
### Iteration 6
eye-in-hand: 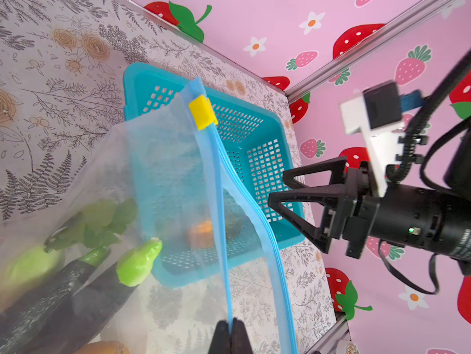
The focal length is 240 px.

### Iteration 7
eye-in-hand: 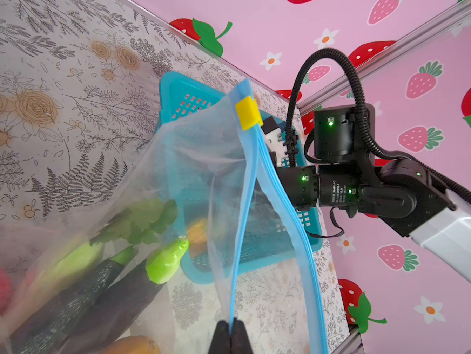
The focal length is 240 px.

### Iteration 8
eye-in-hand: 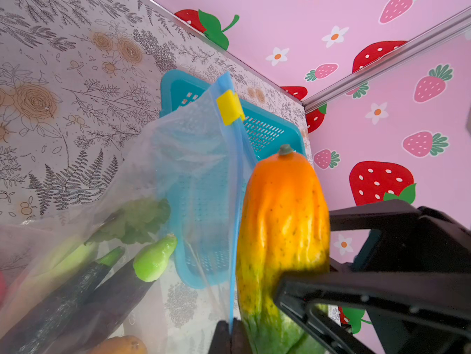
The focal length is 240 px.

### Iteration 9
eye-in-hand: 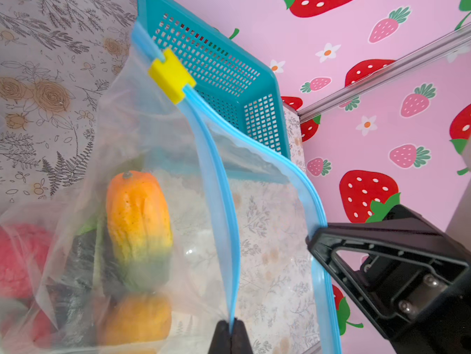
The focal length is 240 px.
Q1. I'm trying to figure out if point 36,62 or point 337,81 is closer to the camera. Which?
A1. point 36,62

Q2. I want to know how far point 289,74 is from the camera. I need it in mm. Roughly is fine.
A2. 762

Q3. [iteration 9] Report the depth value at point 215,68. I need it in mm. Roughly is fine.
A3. 522

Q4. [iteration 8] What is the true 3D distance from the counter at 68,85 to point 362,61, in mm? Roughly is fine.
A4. 781

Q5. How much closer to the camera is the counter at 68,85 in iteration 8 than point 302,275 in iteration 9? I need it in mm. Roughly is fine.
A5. 357

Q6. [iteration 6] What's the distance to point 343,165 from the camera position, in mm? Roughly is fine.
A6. 289

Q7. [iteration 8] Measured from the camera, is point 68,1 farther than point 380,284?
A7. yes

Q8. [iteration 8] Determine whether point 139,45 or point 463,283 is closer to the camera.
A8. point 463,283

